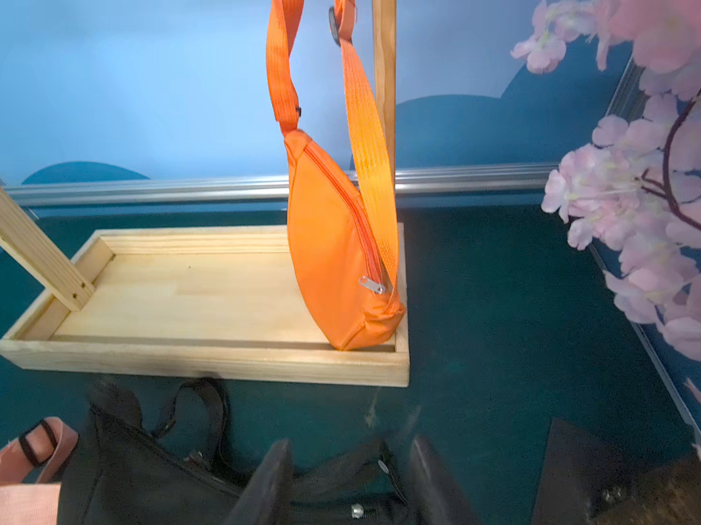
remaining stroke from fingertips to the black bag at (157, 505) (inches): 5.0
lateral and vertical TCP move to the black bag at (157, 505) (inches; use signs: + is left and up): [7.2, -9.2]
